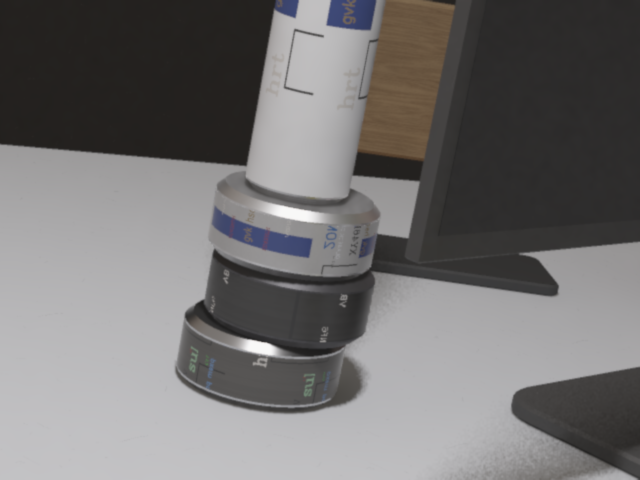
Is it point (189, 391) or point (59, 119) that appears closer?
point (189, 391)

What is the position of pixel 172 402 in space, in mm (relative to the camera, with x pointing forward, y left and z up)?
(892, 73, -81)

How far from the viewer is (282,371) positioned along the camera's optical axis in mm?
896

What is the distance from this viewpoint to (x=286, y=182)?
0.89 m

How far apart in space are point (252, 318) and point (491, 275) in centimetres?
34.5

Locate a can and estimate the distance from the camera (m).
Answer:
(293,232), 0.877 m

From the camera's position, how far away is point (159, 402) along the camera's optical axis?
2.915ft

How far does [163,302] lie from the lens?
41.13 inches

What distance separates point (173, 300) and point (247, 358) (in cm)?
16.8

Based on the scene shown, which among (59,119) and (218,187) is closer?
(218,187)

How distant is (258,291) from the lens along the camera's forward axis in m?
0.89

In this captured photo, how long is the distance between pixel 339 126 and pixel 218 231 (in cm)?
8.1

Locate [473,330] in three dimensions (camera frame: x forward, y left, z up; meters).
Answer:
(1.103, -0.094, -0.055)

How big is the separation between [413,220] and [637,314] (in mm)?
497

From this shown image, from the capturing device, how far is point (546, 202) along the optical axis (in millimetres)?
793

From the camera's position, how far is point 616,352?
1.11 metres

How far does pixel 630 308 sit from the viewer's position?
4.000 ft

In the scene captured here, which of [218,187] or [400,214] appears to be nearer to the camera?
[218,187]
